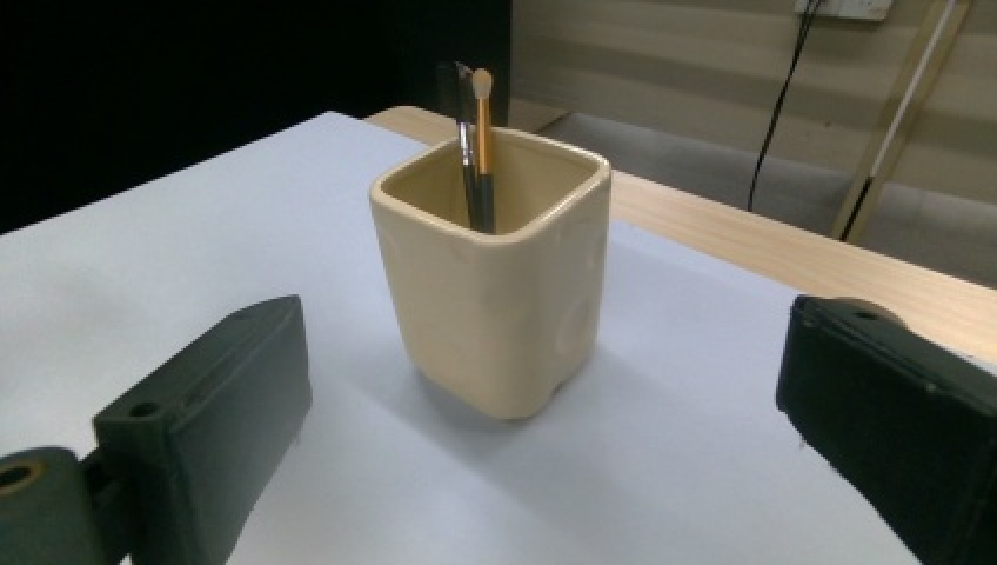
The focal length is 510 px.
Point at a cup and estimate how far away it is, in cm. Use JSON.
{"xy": [497, 281], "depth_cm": 18.4}
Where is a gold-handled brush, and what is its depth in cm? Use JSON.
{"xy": [485, 130], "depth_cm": 24.2}
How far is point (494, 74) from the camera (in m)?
1.284
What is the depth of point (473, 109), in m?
0.248
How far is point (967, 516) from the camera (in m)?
0.061
